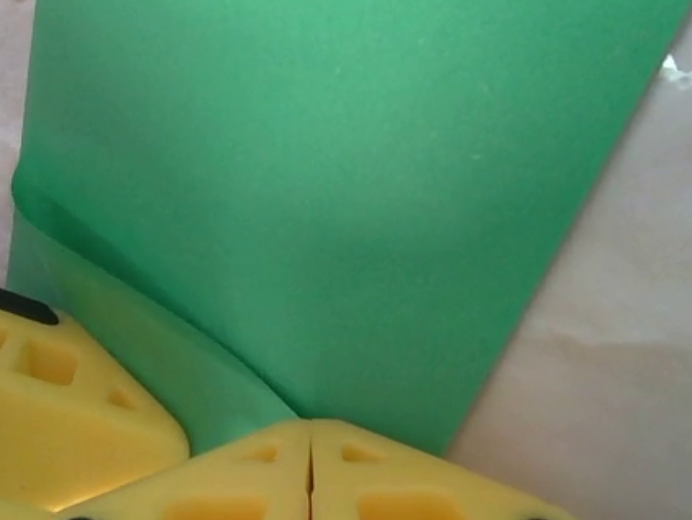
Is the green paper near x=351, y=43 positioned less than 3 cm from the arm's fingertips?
no

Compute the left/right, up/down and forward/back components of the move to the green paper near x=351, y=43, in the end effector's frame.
right: 0.4 cm, then up: 5.6 cm, then forward: 1.0 cm

